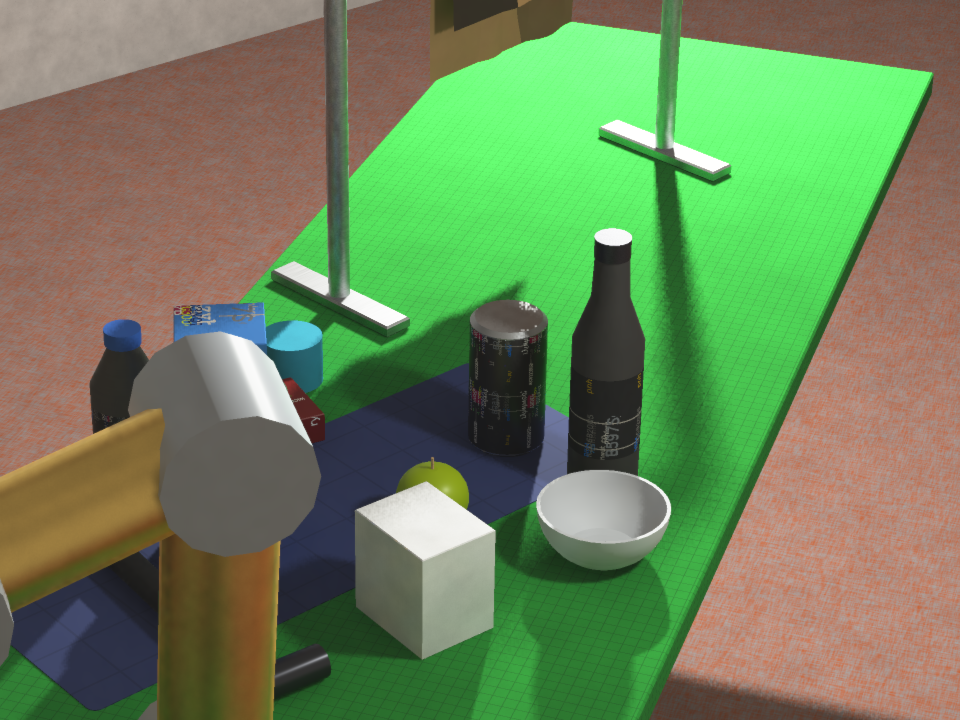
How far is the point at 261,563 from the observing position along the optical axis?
1.492 meters

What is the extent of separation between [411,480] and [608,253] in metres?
0.242

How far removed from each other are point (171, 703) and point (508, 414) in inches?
25.63

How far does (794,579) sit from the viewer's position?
3.446 meters

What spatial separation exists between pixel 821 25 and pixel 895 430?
5.258ft

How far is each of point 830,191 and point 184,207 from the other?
78.53 inches

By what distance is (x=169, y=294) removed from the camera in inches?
162.59

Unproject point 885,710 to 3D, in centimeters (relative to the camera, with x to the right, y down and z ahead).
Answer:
(51.4, 44.5, 319.6)

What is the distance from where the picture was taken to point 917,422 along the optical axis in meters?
3.813

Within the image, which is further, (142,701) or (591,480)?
(591,480)

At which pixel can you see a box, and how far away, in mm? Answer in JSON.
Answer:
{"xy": [424, 569], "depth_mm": 1865}

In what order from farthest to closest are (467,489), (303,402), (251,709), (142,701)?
(303,402) → (467,489) → (142,701) → (251,709)

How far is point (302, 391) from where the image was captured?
86.41 inches

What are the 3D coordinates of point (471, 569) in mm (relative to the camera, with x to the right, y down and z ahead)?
(-6, 158, 1899)

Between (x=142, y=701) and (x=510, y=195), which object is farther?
(x=510, y=195)

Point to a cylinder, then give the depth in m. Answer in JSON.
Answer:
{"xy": [297, 352], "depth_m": 2.224}

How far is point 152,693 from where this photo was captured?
6.120ft

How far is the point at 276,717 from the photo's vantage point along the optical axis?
6.045ft

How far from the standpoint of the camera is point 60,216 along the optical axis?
437.1cm
